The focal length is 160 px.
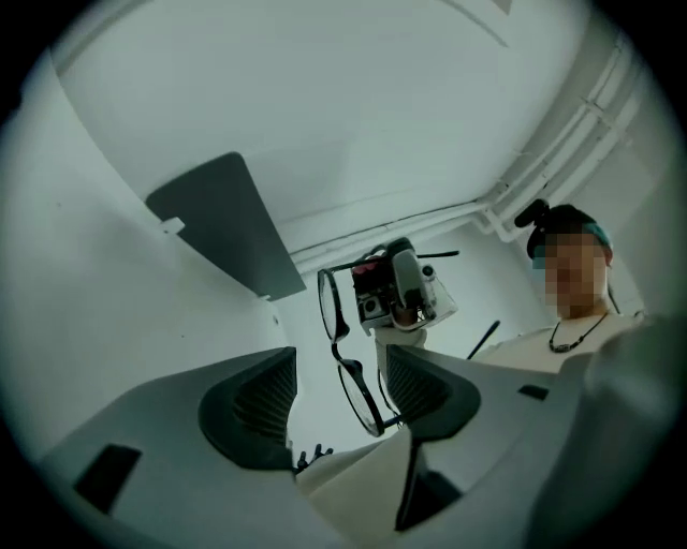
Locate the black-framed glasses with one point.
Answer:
(336, 349)

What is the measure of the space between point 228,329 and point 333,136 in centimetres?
65.1

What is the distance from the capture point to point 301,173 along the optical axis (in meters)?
0.447

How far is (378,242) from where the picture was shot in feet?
2.974

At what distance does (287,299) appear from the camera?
1.040 meters

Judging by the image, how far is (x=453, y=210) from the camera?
43.36 inches

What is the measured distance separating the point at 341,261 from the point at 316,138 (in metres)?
0.721

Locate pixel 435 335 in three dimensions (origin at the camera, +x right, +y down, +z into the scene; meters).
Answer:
(0.695, 0.485, 1.087)

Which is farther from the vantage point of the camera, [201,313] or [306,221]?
[306,221]

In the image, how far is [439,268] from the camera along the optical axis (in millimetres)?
1248

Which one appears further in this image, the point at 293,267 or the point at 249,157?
the point at 293,267

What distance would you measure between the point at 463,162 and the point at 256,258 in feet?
3.674

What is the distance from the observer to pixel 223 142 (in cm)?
26.3

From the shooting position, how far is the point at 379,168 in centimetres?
55.4

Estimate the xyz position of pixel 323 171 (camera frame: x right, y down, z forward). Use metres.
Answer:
(-0.065, -0.327, 0.473)

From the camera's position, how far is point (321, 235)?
2.629 feet

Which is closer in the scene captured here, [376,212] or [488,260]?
[376,212]

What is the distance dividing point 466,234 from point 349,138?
1.590 metres
